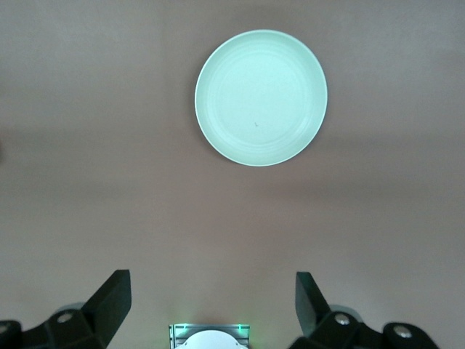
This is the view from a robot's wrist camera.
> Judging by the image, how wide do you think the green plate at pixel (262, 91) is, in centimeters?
22.4 cm
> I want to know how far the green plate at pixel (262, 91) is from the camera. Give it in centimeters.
48.9 cm
